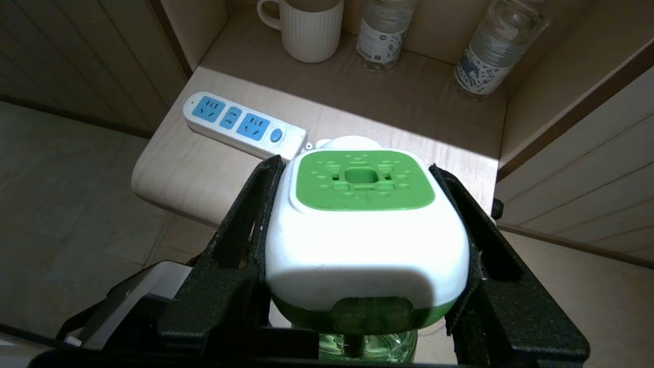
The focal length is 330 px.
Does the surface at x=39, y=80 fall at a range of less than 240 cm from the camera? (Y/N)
Y

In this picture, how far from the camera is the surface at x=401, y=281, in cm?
roughly 7.2 cm

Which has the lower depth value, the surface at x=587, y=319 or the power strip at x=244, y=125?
the power strip at x=244, y=125

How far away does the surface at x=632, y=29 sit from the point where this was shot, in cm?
roughly 27.1 cm

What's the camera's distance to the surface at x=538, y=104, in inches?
roughly 15.8 in

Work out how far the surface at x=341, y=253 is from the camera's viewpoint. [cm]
roughly 7.2 cm

